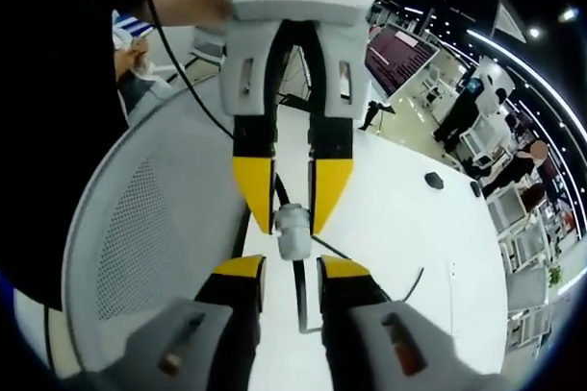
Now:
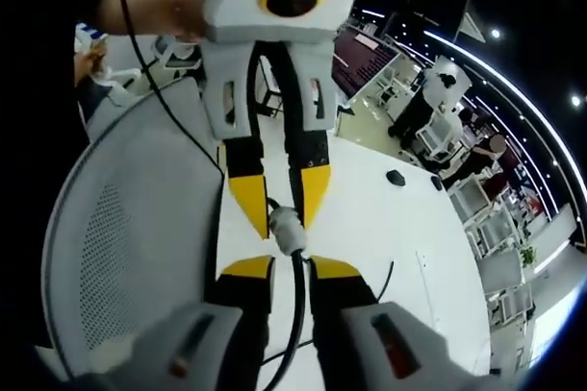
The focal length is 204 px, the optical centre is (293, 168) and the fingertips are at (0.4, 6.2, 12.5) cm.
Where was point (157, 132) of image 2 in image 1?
[190, 122]
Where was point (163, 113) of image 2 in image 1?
[197, 105]
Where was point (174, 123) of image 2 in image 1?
[208, 114]
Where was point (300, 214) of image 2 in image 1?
[311, 209]
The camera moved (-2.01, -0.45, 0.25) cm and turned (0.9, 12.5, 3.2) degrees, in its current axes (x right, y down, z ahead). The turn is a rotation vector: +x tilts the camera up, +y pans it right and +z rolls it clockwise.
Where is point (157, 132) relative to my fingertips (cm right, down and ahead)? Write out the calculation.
Same point in image 1: (190, 122)
Lens distortion: too large to triangulate
Depth by eye: about 19.9 cm
Right of the camera: about -16.1 cm
Down from the camera: about -4.3 cm
From the fingertips = (right, down, depth) - fingertips = (-16.1, -4.3, 19.9) - (0.4, 6.2, 12.5) = (-16.5, -10.5, 7.4) cm
If I closed now, would that point be between the fingertips? no
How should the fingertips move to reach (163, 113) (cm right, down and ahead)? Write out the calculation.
Same point in image 1: (197, 105)
Lens distortion: too large to triangulate
Depth by eye: about 20.5 cm
Right of the camera: about -15.9 cm
Down from the camera: about -6.7 cm
From the fingertips = (right, down, depth) - fingertips = (-15.9, -6.7, 20.5) - (0.4, 6.2, 12.5) = (-16.3, -12.9, 8.0) cm
If I closed now, would that point be between the fingertips? no
